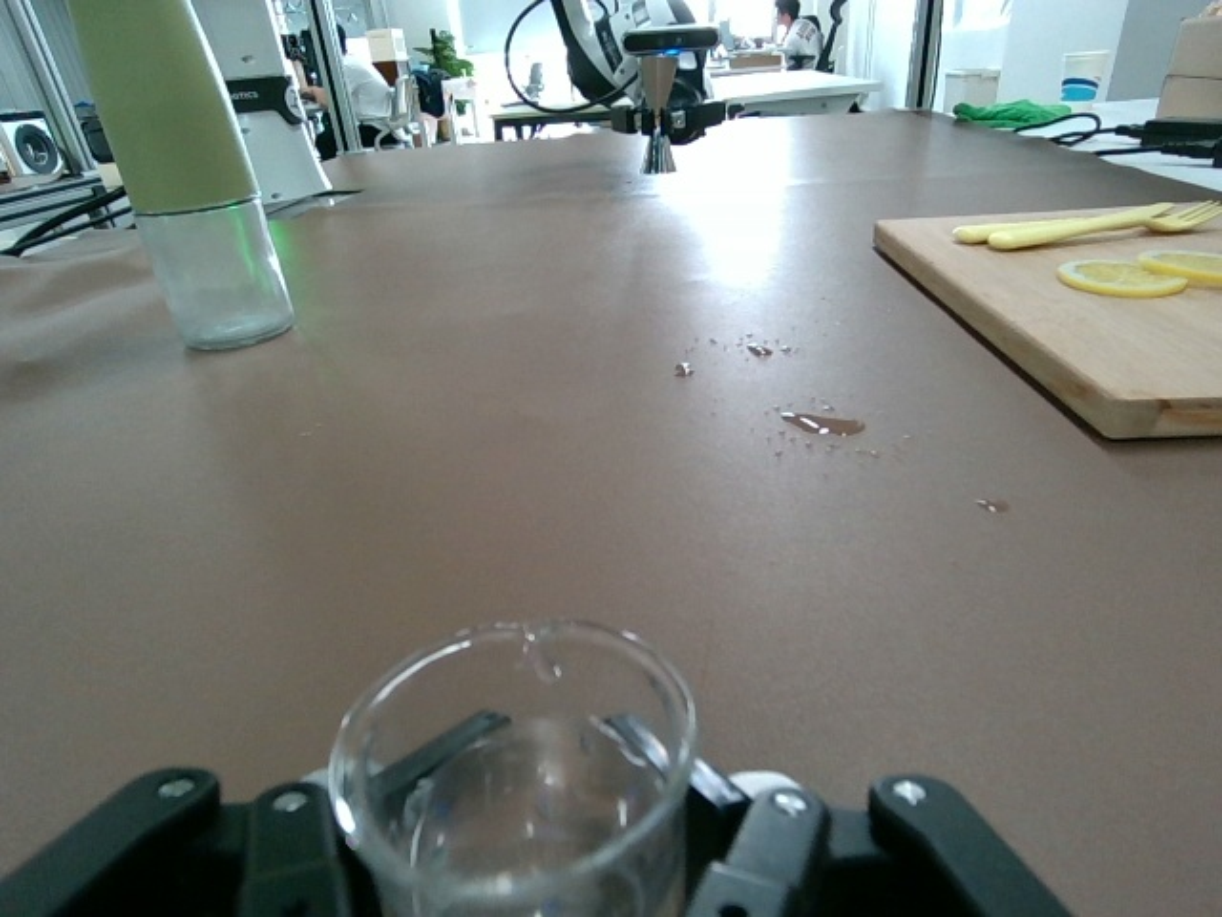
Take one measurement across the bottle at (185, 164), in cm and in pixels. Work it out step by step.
Actual size ≈ 6.9 cm
Endpoints: (125, 185), (244, 144)
Size in pixels = √((244 − 125)² + (185 − 144)²) = 126 px
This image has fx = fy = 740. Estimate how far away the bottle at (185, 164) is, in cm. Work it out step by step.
Distance = focal length × actual size / size in pixels = 740 × 6.9 / 126 = 40.5 cm
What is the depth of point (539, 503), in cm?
27.3
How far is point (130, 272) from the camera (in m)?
0.674
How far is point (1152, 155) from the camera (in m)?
0.833
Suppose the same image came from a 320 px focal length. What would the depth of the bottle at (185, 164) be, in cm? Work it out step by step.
Distance = focal length × actual size / size in pixels = 320 × 6.9 / 126 = 17.5 cm
